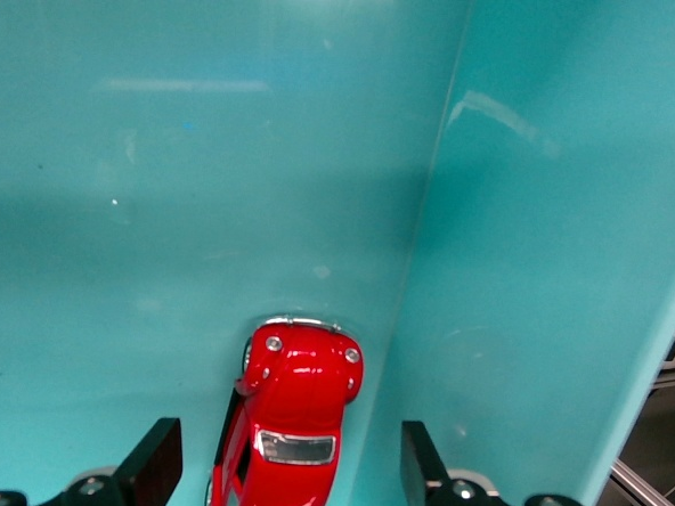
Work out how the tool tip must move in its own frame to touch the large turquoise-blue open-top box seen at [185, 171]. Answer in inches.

1 to the left, 4 up, 0 back

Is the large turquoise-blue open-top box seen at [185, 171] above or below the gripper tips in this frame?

above

